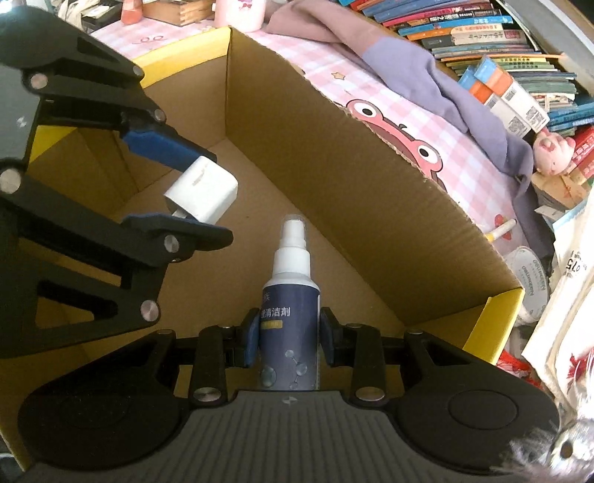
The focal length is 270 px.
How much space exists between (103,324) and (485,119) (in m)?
0.487

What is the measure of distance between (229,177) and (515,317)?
0.489 ft

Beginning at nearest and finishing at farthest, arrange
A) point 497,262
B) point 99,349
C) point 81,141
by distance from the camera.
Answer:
1. point 497,262
2. point 81,141
3. point 99,349

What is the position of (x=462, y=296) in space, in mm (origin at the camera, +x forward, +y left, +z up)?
(132, -98, -28)

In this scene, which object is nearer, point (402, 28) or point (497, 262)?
point (497, 262)

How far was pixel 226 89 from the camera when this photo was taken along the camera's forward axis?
0.190 meters

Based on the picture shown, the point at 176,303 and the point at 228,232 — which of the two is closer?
the point at 228,232

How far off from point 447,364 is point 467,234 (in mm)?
72

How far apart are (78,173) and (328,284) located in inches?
7.87

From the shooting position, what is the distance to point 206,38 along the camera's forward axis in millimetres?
136

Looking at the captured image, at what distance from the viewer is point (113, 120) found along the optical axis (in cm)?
9.2

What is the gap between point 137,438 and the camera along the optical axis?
3.8 cm

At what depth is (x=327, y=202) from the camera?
0.184 metres

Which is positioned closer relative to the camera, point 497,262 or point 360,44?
point 497,262

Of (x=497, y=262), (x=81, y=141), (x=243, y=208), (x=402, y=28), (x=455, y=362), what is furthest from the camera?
(x=402, y=28)

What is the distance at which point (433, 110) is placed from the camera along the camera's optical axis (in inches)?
13.26

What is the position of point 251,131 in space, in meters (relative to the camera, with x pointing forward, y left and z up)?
(0.203, 0.028, 0.090)

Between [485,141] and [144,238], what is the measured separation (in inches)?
17.69

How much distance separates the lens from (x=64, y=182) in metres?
0.140

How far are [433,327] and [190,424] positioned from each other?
15.9 cm

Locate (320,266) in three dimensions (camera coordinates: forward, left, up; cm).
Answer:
(21.0, -2.5, -1.5)

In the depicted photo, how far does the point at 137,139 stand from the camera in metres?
0.102

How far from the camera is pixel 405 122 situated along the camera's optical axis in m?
0.314
